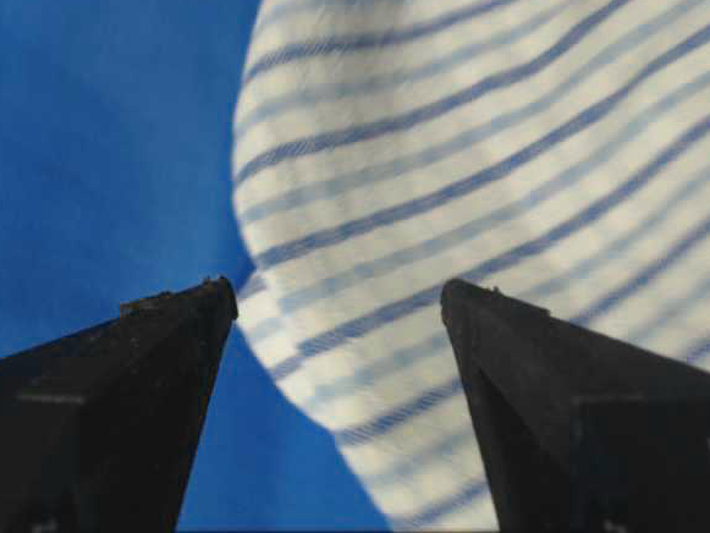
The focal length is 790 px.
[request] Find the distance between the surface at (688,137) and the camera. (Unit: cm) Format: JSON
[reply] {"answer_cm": 25.1}
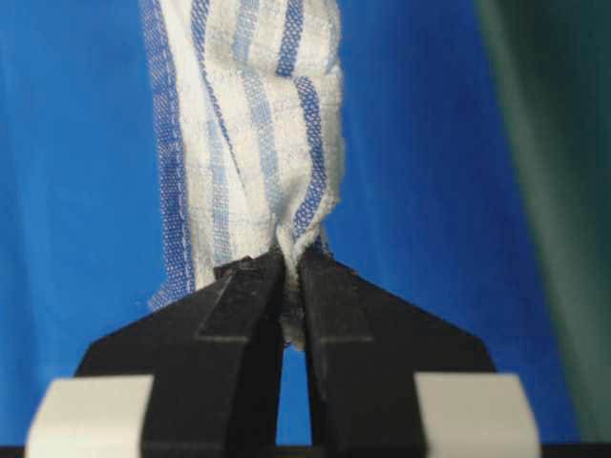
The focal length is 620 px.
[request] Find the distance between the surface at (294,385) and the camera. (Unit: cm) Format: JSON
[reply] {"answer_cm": 47.3}
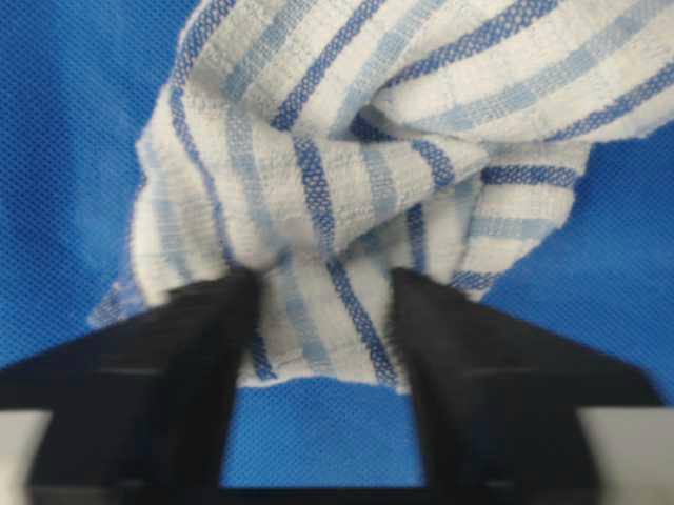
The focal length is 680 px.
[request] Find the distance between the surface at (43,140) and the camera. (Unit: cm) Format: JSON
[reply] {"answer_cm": 16.9}
